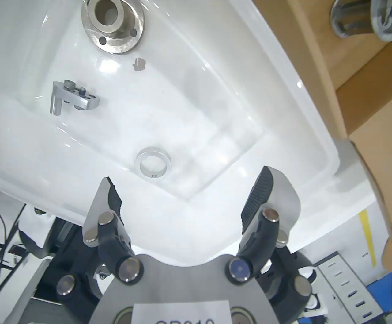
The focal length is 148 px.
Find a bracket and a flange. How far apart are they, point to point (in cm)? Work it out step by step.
Bracket: pixel (73, 97), depth ≈ 15.0 cm
Flange: pixel (112, 23), depth ≈ 12.4 cm
Gap across the image ≈ 8.0 cm
Depth gap = 15.0 − 12.4 = 2.6 cm
Distance = √(gap across the image² + depth gap²) = √(8.0² + 2.6²) = 8.4 cm
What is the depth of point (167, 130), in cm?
19.8
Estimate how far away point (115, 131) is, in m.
0.192
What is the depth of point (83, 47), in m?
0.141
